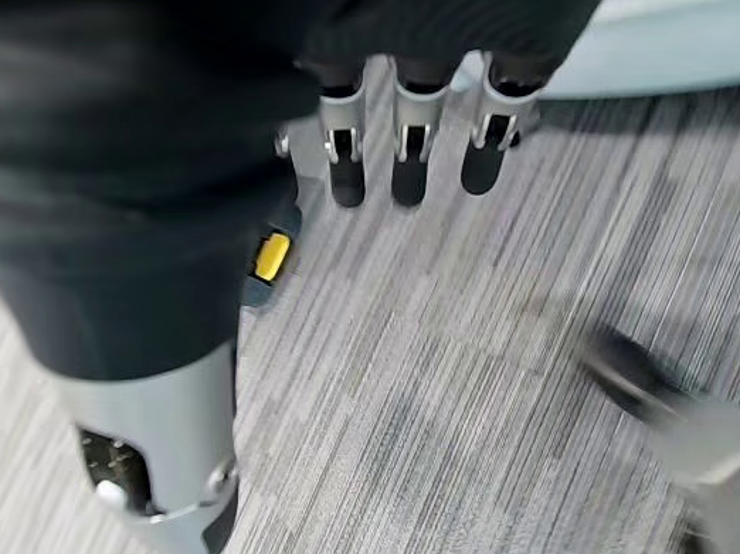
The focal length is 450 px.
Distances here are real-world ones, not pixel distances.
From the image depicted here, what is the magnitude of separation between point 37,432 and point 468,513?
1.151 m

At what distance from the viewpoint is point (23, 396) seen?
122.2 cm

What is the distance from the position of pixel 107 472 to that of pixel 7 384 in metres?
1.665

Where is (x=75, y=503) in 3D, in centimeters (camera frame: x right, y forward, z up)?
(-66.7, 95.2, -51.5)

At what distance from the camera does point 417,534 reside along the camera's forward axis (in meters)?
0.622

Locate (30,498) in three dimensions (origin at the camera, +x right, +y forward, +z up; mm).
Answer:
(-844, 1033, -551)

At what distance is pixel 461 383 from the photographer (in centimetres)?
66.7

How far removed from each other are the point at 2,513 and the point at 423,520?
1.145 meters

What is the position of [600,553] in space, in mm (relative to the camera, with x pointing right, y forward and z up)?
(259, 529, -313)

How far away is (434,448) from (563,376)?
0.660 feet

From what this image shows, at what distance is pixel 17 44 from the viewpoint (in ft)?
0.115

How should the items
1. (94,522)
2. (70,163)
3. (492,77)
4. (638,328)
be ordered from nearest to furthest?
1. (70,163)
2. (492,77)
3. (638,328)
4. (94,522)

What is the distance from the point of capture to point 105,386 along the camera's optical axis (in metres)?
0.057

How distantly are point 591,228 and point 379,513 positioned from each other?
0.509m

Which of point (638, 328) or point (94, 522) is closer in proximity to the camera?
point (638, 328)

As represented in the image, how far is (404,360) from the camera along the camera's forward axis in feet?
2.360

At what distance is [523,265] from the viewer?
27.14 inches

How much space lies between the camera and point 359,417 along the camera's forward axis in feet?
2.367

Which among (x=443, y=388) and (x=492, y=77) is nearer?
(x=492, y=77)

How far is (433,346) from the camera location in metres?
0.707

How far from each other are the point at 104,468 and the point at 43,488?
4.347 feet

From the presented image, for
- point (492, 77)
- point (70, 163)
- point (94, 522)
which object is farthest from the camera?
point (94, 522)

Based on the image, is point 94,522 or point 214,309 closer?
point 214,309
